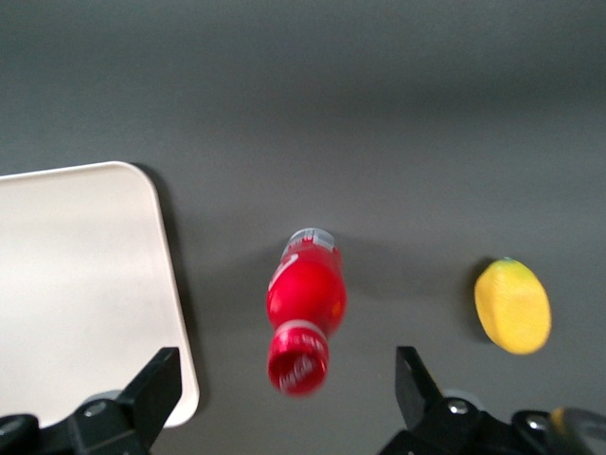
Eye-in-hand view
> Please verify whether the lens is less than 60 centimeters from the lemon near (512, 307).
Yes.
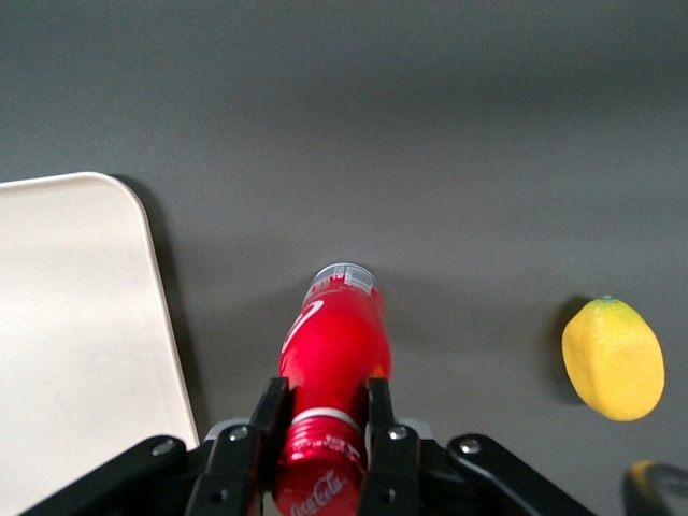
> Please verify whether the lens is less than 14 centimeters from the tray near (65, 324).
No.
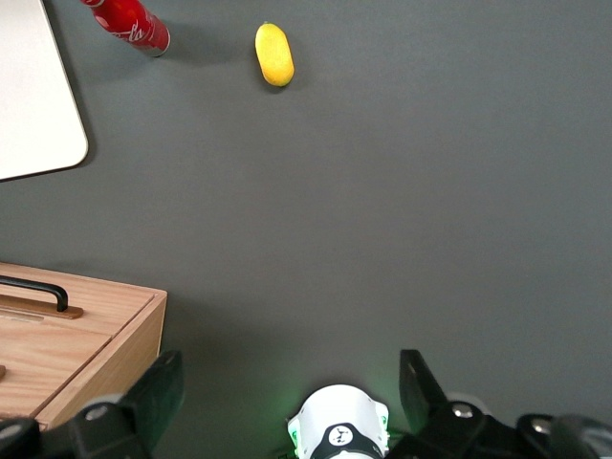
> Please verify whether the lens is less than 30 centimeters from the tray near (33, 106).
No.
